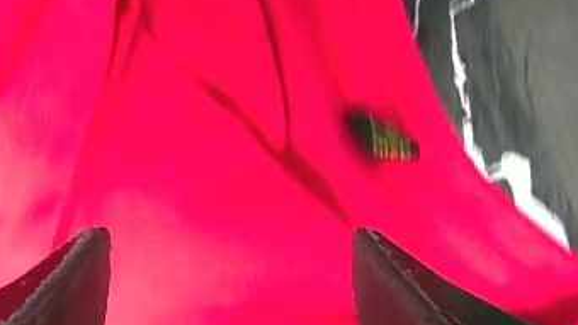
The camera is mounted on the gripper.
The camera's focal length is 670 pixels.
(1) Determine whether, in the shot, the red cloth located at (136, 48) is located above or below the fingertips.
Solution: above
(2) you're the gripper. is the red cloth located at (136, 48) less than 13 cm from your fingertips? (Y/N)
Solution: Y
